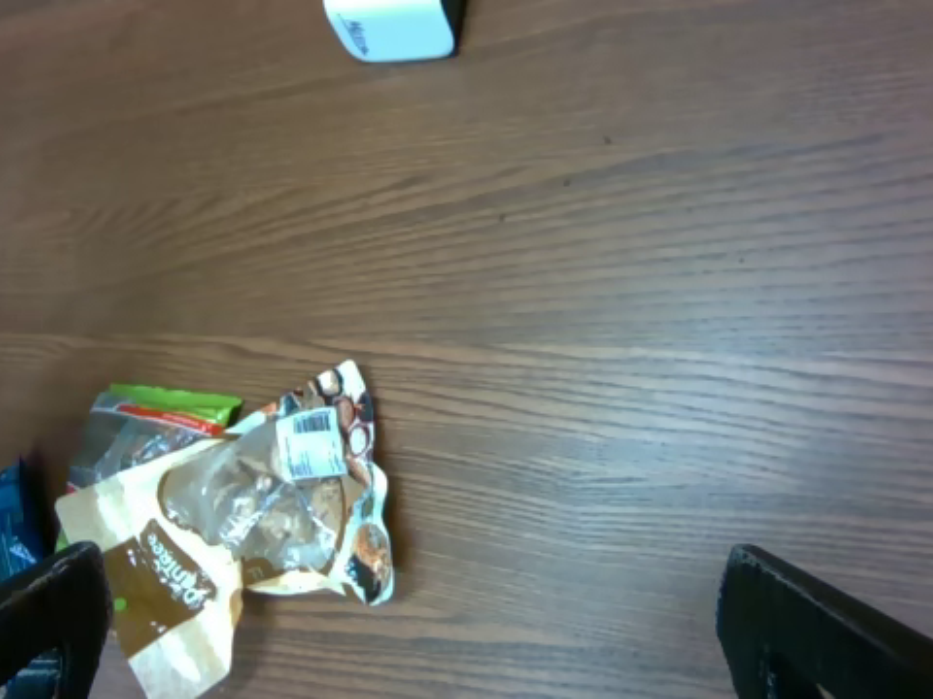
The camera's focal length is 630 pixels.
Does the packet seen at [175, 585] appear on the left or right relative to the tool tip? Left.
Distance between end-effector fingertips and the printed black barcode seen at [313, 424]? 32.2 centimetres.
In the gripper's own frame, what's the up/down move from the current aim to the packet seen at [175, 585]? Down by 23.9 centimetres.
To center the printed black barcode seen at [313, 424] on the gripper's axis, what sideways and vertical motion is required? Left by 6.4 centimetres, down by 14.6 centimetres.
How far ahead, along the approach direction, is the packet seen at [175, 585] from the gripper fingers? 23.3 centimetres.
